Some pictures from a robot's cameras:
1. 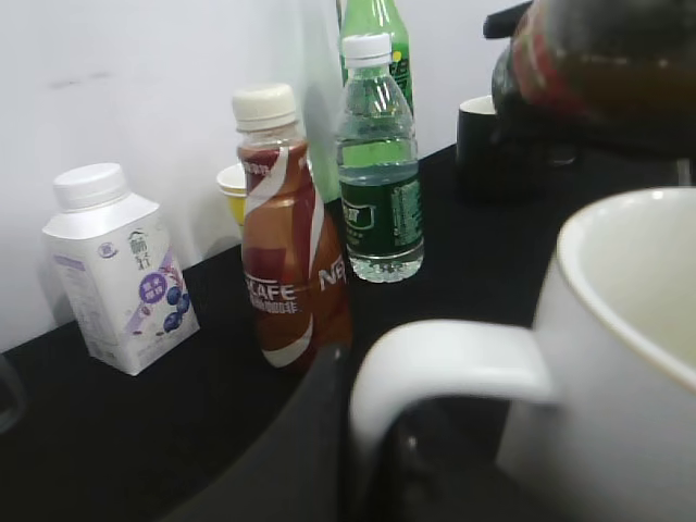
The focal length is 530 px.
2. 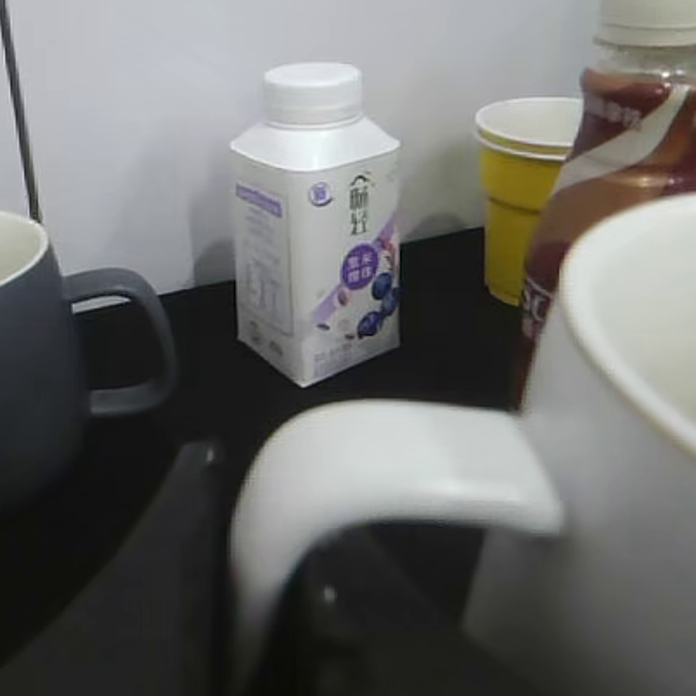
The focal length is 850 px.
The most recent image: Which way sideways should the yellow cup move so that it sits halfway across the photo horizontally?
Left
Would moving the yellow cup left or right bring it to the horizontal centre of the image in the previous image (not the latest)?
Right
